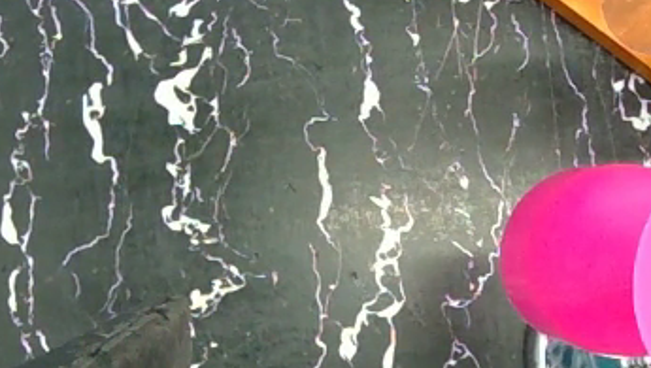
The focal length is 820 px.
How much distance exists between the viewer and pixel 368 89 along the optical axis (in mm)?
555

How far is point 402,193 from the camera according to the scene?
1.783 feet

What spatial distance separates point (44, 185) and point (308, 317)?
187mm

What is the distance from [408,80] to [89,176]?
216mm

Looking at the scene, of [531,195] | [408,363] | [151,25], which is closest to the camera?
[531,195]

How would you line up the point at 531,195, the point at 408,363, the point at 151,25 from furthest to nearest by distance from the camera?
1. the point at 151,25
2. the point at 408,363
3. the point at 531,195

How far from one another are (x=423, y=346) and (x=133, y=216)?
204 millimetres

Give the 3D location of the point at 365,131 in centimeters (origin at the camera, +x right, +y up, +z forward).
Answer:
(2.8, 3.5, 55.1)

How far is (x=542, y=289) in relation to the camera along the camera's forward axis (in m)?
0.300

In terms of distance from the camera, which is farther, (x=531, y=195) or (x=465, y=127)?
(x=465, y=127)

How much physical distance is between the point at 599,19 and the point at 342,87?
181 millimetres

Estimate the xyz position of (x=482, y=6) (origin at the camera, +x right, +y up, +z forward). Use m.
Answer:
(0.110, 0.123, 0.564)

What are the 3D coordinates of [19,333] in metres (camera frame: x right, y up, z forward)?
(-0.187, -0.093, 0.532)

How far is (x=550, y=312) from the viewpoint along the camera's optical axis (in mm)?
299

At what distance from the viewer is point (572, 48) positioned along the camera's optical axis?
559mm

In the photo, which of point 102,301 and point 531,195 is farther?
point 102,301

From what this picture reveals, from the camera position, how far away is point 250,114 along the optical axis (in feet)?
1.813

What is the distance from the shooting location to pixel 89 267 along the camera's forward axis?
538 mm

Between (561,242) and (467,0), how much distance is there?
12.20 inches

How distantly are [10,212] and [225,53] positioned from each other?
0.552 ft

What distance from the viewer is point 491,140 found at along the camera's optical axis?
0.549 metres

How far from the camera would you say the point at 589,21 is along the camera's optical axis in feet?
1.781
